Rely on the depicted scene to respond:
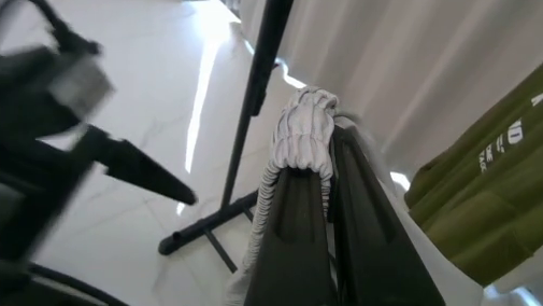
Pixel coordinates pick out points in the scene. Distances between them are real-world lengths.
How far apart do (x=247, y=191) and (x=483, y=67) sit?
0.82 metres

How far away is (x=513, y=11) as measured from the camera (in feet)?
2.84

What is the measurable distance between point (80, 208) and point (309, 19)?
107.9 cm

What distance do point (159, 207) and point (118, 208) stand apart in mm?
114

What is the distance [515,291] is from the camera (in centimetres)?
113.6

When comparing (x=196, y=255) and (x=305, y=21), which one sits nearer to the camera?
(x=196, y=255)

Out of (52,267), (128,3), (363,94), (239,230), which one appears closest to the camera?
(52,267)

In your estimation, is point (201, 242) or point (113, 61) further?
point (113, 61)

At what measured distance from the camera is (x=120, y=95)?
1343mm

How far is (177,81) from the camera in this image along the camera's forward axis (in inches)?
57.42

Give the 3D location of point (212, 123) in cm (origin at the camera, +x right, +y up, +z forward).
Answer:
(-22.5, 11.5, 135.1)

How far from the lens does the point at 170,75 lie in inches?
57.77

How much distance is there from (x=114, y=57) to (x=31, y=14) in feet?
1.40

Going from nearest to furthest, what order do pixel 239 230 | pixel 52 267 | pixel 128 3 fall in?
1. pixel 52 267
2. pixel 239 230
3. pixel 128 3

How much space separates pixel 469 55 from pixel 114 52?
1.34 m

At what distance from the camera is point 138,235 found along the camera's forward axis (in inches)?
40.09

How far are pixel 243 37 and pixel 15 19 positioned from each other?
96.1 cm

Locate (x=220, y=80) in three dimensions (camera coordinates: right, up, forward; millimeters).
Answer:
(-218, 317, 1520)

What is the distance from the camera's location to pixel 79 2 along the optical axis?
1.63 m

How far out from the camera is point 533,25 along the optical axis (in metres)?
0.84

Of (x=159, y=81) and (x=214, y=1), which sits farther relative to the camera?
(x=214, y=1)

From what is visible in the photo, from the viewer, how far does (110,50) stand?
1.49 m

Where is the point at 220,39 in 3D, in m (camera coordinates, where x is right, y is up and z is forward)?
(-0.245, 0.554, 1.698)
